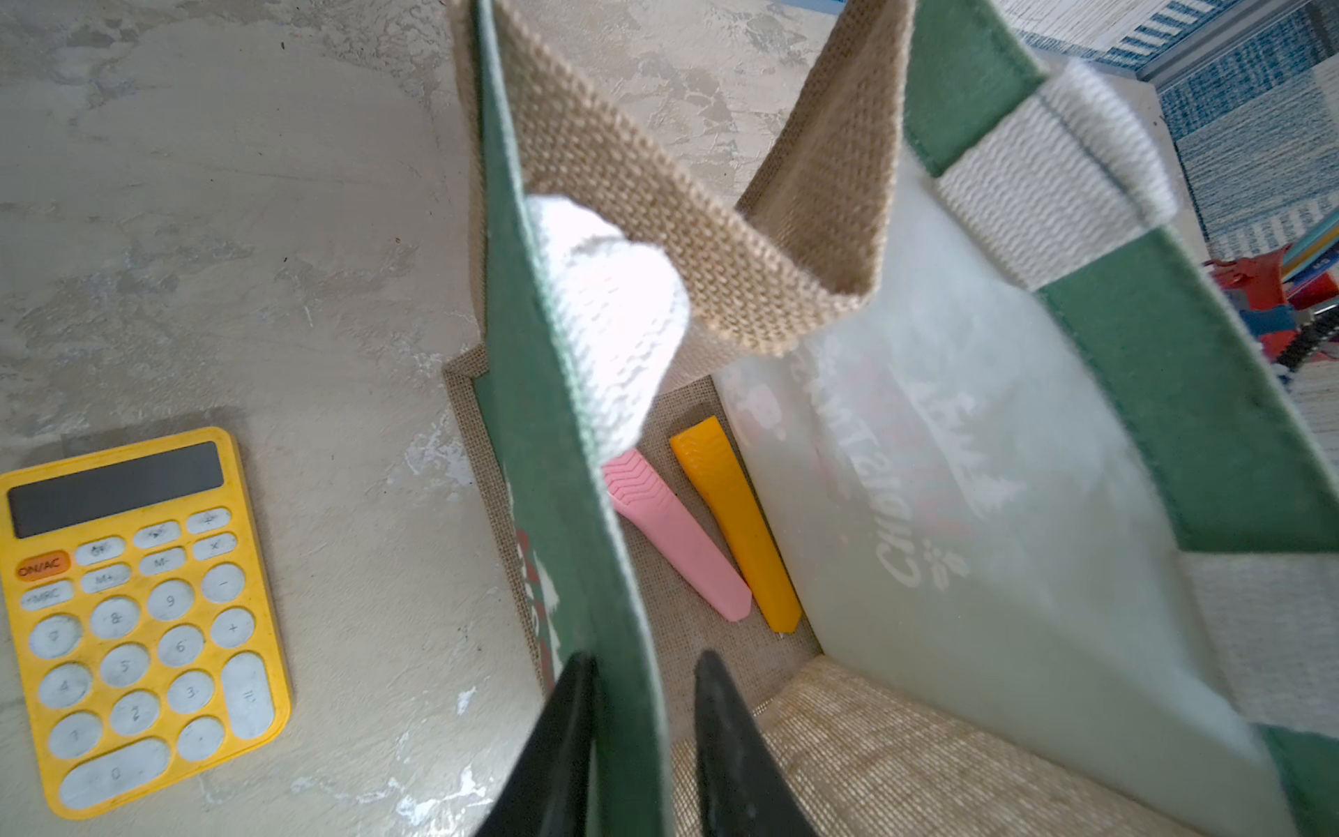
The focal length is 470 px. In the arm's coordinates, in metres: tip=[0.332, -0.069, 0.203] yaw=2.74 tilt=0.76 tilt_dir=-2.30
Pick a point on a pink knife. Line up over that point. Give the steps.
Pink knife: at (648, 503)
Where the gripper would land: (552, 579)
Error right in the image ≈ 0.055 m
Error up in the image ≈ 0.040 m
Image right, in the arm's axes = (cos(yaw), sin(yaw)) = (cos(2.74), sin(2.74)) = (-0.920, 0.391)
Image up, in the arm's axes = (-sin(yaw), cos(yaw)) = (-0.391, -0.920)
Move = error right · image right + error up · image up = 0.055 · (-0.920, 0.391) + 0.040 · (-0.391, -0.920) = (-0.066, -0.015) m
New position = tip + move = (0.332, -0.069) + (-0.066, -0.015) = (0.266, -0.084) m
Distance to move = √((-0.066)² + (-0.015)²) = 0.068 m
Lined up before moving (within 0.02 m)? 0.068 ≥ 0.02, so no
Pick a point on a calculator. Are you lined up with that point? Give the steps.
Calculator: at (132, 570)
Where the gripper would land: (552, 579)
Error right in the image ≈ -0.183 m
Error up in the image ≈ 0.009 m
Image right, in the arm's axes = (cos(yaw), sin(yaw)) = (cos(2.74), sin(2.74)) = (-0.920, 0.391)
Image up, in the arm's axes = (-sin(yaw), cos(yaw)) = (-0.391, -0.920)
Move = error right · image right + error up · image up = -0.183 · (-0.920, 0.391) + 0.009 · (-0.391, -0.920) = (0.165, -0.080) m
New position = tip + move = (0.332, -0.069) + (0.165, -0.080) = (0.497, -0.149) m
Distance to move = √(0.165² + (-0.080)²) = 0.183 m
Lined up (within 0.02 m)? 0.183 ≥ 0.02, so no
